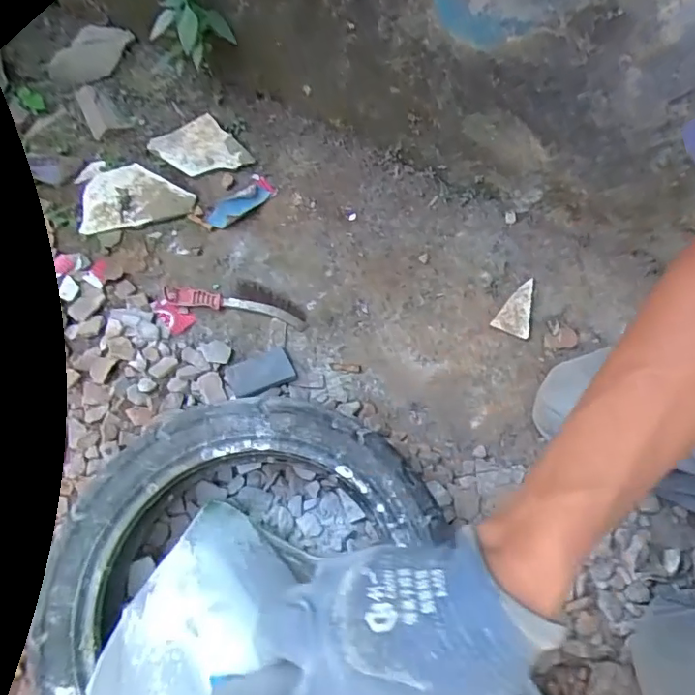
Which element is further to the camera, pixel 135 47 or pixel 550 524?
pixel 135 47

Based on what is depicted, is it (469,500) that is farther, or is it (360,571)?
(469,500)

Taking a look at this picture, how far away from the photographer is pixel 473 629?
268mm

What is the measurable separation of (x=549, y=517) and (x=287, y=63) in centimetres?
78.9

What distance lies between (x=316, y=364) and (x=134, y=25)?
68.1 centimetres

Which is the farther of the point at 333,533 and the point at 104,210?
the point at 104,210

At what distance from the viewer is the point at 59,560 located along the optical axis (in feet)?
1.859

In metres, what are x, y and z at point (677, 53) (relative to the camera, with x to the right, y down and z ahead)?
(0.359, -0.320, 0.590)

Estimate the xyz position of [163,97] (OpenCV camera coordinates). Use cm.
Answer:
(-32.0, -43.4, 94.2)

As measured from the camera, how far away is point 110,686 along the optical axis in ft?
1.381

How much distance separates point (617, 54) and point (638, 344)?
1.543 feet

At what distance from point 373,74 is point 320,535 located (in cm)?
64.7

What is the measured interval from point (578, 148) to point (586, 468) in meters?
0.583

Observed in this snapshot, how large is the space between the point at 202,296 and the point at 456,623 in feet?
2.159

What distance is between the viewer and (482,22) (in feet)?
2.154

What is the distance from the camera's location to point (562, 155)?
2.469 feet

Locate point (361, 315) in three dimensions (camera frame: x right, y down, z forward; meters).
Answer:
(0.022, -0.051, 0.851)

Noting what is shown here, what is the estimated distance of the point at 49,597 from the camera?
55.5cm

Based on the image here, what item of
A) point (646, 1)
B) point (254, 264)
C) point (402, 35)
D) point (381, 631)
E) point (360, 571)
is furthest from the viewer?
point (254, 264)

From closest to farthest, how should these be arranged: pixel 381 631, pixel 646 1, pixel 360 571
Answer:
1. pixel 381 631
2. pixel 360 571
3. pixel 646 1

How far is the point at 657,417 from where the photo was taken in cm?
28.9

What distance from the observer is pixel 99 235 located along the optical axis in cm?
87.8

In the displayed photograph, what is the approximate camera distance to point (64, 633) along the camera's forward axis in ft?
1.805
